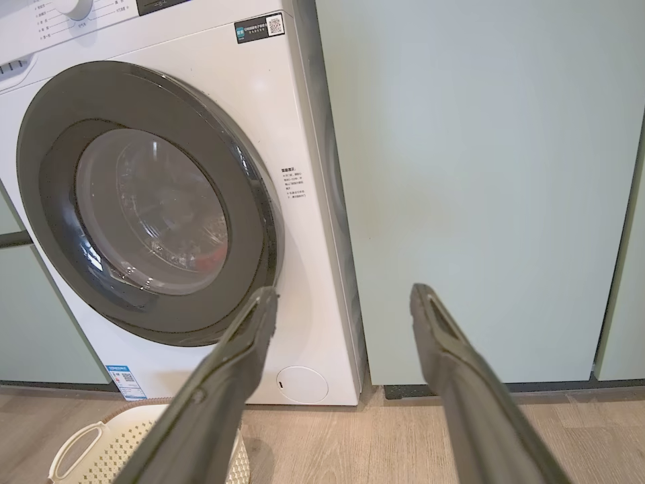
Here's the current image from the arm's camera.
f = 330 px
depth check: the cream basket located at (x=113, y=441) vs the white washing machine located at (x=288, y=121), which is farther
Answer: the cream basket
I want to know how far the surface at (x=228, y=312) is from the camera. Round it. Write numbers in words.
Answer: twenty-three inches
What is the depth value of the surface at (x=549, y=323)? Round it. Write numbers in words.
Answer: twenty-one inches
